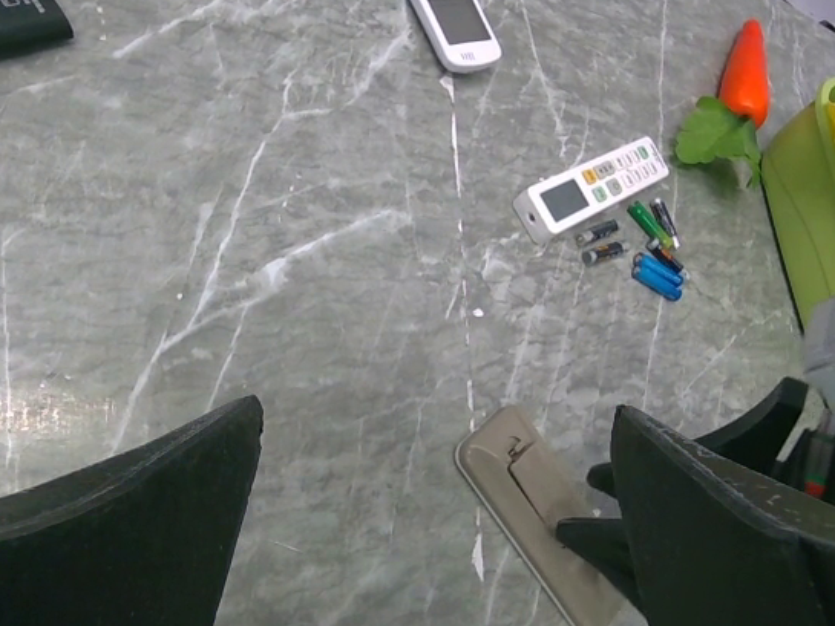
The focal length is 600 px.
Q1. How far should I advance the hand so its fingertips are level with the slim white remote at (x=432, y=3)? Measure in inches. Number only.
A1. 13.1

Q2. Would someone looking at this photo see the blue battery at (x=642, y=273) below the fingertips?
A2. no

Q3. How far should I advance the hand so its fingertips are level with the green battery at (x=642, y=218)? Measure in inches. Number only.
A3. 11.2

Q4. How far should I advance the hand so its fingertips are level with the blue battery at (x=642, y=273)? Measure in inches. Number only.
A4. 9.4

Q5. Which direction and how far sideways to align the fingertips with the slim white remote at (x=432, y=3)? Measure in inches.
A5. left: 0.6

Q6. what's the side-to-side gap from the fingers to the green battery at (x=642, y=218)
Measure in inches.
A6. right: 5.6

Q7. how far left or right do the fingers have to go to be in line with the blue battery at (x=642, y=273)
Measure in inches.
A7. right: 5.4

